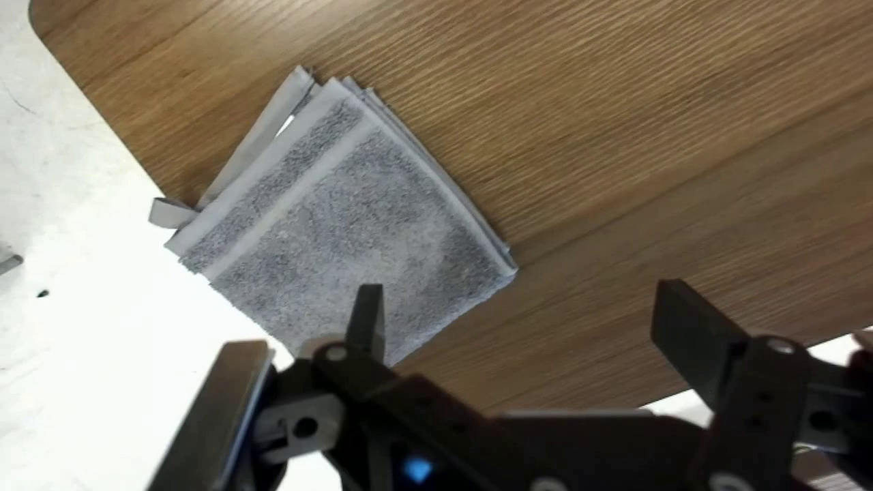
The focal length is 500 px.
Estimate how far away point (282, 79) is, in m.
0.299
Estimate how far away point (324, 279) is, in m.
0.330
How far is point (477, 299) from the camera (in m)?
0.321
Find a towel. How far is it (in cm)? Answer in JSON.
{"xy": [341, 213], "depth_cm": 31.5}
